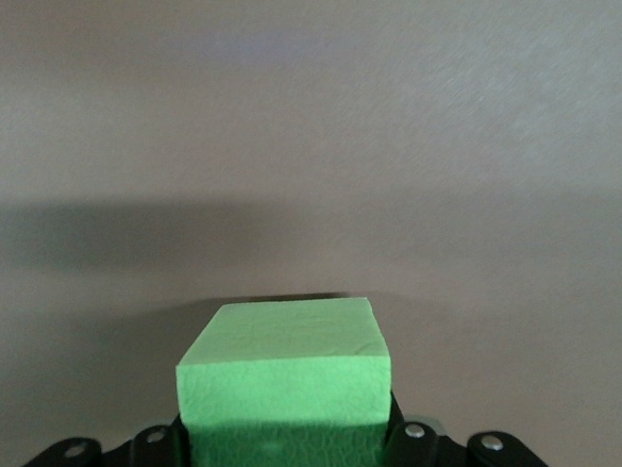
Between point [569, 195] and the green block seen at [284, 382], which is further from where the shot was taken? It's point [569, 195].
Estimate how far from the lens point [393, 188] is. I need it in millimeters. Close to 183mm.
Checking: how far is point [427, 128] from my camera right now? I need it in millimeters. Looks like 178mm.
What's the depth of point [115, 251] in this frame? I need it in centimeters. It's about 19.2cm away.
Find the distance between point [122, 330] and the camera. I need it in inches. Depth: 7.8in.
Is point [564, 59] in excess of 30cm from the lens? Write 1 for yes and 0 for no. 0
